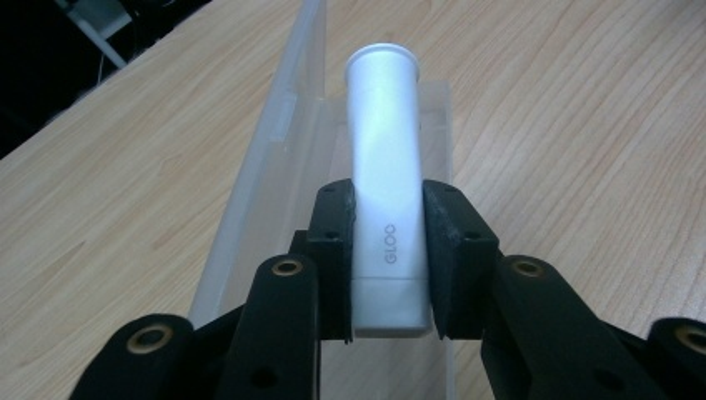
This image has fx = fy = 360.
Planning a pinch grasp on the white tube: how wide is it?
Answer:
~0.018 meters
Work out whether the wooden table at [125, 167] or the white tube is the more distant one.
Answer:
The wooden table
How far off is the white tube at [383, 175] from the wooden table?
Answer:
~0.248 meters
